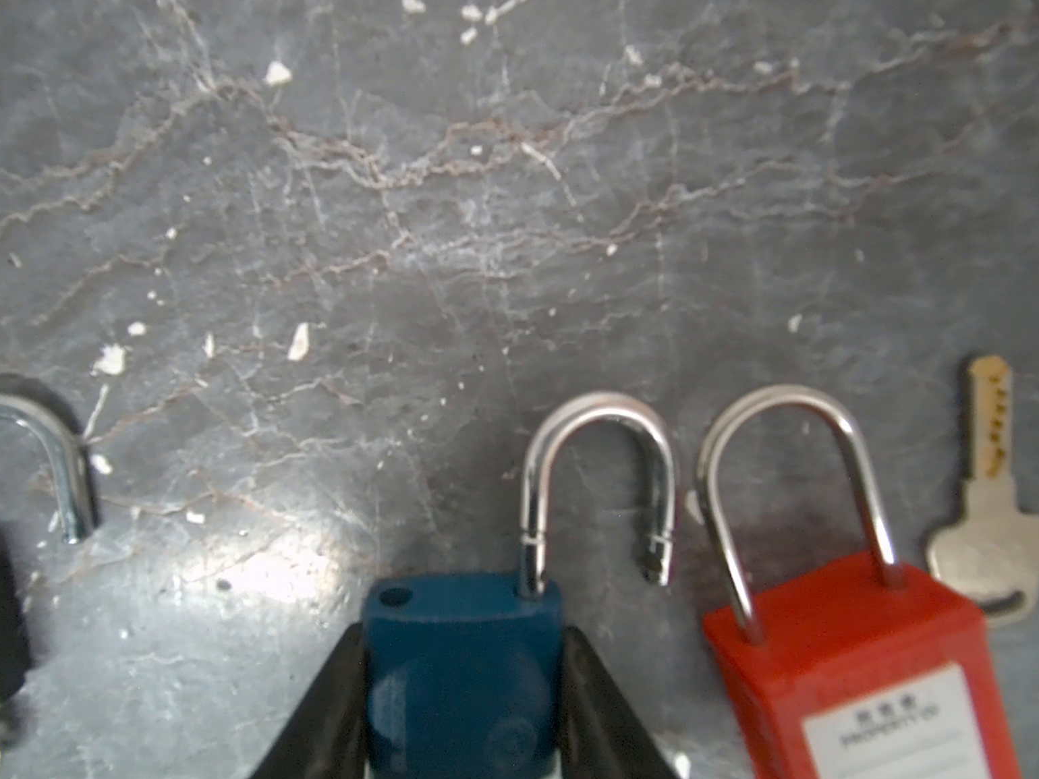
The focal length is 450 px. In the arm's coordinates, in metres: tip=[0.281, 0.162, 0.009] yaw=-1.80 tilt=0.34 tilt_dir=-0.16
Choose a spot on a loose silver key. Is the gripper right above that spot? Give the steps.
Loose silver key: at (987, 516)
Where the gripper would land: (459, 646)
Gap right in the picture: about 0.107 m
Gap up in the picture: about 0.026 m
Picture right, in the arm's axes = (cos(yaw), sin(yaw)) = (cos(-1.80), sin(-1.80)) = (-0.227, -0.974)
Picture up, in the arm's axes = (-sin(yaw), cos(yaw)) = (0.974, -0.227)
Move = gap right * picture right + gap up * picture up = 0.107 * (-0.227, -0.974) + 0.026 * (0.974, -0.227) = (0.001, -0.110) m
Goal = tip + move = (0.281, 0.162) + (0.001, -0.110) = (0.282, 0.052) m
Distance to move = sqrt(0.001^2 + (-0.110)^2) = 0.110 m
Lined up (within 0.02 m)? 0.110 >= 0.02, so no
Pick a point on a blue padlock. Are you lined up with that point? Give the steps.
Blue padlock: at (466, 683)
Where the gripper would land: (459, 646)
Gap right in the picture: about 0.003 m
Gap up in the picture: about 0.007 m (measured in the arm's xy plane; from this camera angle, the point appears below the landing spot)
Picture right, in the arm's axes = (cos(yaw), sin(yaw)) = (cos(-1.80), sin(-1.80)) = (-0.227, -0.974)
Picture up, in the arm's axes = (-sin(yaw), cos(yaw)) = (0.974, -0.227)
Move = gap right * picture right + gap up * picture up = 0.003 * (-0.227, -0.974) + 0.007 * (0.974, -0.227) = (0.006, -0.005) m
Goal = tip + move = (0.281, 0.162) + (0.006, -0.005) = (0.287, 0.157) m
Distance to move = sqrt(0.006^2 + (-0.005)^2) = 0.008 m
Lined up (within 0.02 m)? 0.008 < 0.02, so yes
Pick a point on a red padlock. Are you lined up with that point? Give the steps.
Red padlock: at (854, 683)
Where the gripper would land: (459, 646)
Gap right in the picture: about 0.068 m
Gap up in the picture: about 0.005 m (measured in the arm's xy plane; from this camera angle, the point appears below the landing spot)
Picture right, in the arm's axes = (cos(yaw), sin(yaw)) = (cos(-1.80), sin(-1.80)) = (-0.227, -0.974)
Picture up, in the arm's axes = (-sin(yaw), cos(yaw)) = (0.974, -0.227)
Move = gap right * picture right + gap up * picture up = 0.068 * (-0.227, -0.974) + 0.005 * (0.974, -0.227) = (-0.011, -0.067) m
Goal = tip + move = (0.281, 0.162) + (-0.011, -0.067) = (0.270, 0.095) m
Distance to move = sqrt((-0.011)^2 + (-0.067)^2) = 0.068 m
Lined up (within 0.02 m)? 0.068 >= 0.02, so no
